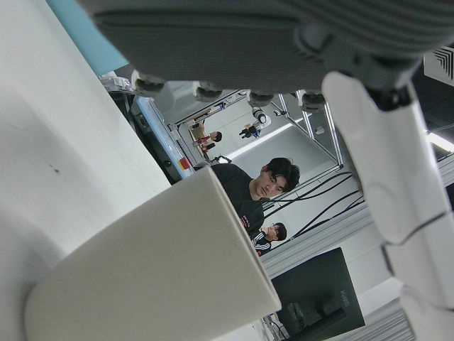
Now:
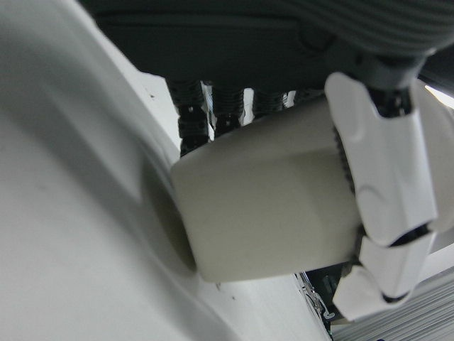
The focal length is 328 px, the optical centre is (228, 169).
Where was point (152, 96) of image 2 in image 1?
[58, 169]
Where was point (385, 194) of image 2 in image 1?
moved
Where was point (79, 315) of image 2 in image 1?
out of view
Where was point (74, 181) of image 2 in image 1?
out of view
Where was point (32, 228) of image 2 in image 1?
out of view
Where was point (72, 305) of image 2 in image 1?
out of view
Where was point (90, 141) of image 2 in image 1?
out of view
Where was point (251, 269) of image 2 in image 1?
out of view
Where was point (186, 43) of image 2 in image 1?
on the gripper
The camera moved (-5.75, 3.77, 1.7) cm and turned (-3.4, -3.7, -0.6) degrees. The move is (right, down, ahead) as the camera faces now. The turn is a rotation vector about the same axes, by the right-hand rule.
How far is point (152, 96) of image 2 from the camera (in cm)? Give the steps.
Match in image 1: (58, 169)
Lens distortion: small
Without the rotation = (58, 169) rotated by (3.4, 3.7, 0.6) degrees = (84, 148)
Shift in x = 84 - 152 = -68 px
Pixels from centre = 84 - 228 = -144 px
Depth = (focal length * move right - pixels from centre * move ahead) / shift = (328 * (-5.75) - (-144) * 1.7) / (-68) = (-1886 - (-244.8)) / (-68) = -1641.2 / (-68) = 24.1 cm
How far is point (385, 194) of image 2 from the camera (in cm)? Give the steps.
Match in image 1: it moved, so can't triangulate
Estimated depth: about 7.8 cm
